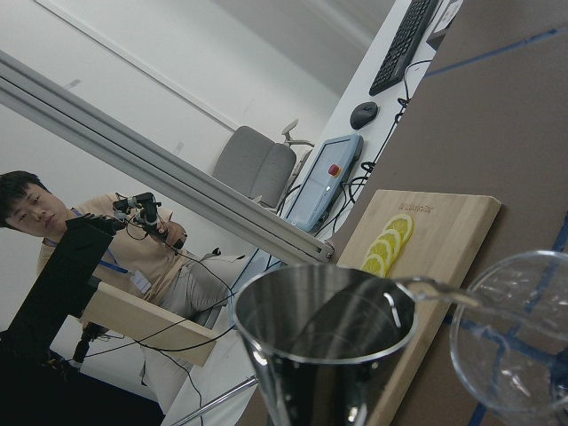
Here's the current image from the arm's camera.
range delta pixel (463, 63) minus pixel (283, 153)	-187 centimeters
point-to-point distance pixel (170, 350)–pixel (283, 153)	155 centimeters
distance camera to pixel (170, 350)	125 centimeters
